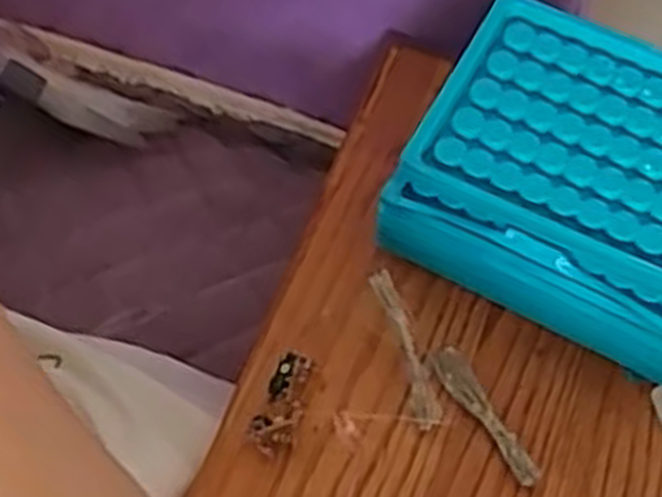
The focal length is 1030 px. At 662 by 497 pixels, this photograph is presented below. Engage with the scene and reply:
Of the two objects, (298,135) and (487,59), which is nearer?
(487,59)

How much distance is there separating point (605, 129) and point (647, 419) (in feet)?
0.374

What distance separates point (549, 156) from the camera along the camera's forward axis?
0.388 meters

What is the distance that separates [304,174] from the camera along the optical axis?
0.585 metres

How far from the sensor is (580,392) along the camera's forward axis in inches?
15.76

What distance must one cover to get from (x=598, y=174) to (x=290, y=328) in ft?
0.435

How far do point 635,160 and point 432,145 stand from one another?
3.05 inches

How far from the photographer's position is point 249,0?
51.3 cm

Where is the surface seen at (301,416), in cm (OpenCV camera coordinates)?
(-1.1, 6.3, 38.4)

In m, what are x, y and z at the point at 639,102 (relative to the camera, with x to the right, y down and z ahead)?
(0.121, -0.057, 0.402)

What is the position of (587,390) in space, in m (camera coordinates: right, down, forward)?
(0.102, 0.056, 0.400)

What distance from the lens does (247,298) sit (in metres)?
0.523

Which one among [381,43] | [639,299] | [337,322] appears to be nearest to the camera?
[639,299]

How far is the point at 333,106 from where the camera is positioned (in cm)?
54.8

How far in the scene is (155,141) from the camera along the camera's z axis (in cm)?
57.3

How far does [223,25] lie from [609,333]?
26.0 cm

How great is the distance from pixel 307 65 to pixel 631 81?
18.3 centimetres

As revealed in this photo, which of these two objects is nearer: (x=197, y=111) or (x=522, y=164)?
(x=522, y=164)

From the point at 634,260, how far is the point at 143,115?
276mm

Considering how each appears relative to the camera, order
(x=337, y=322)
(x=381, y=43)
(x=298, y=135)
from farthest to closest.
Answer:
(x=298, y=135), (x=381, y=43), (x=337, y=322)

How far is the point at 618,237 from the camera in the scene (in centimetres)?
36.9

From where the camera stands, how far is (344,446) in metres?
0.382

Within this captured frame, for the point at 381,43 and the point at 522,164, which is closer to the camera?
the point at 522,164
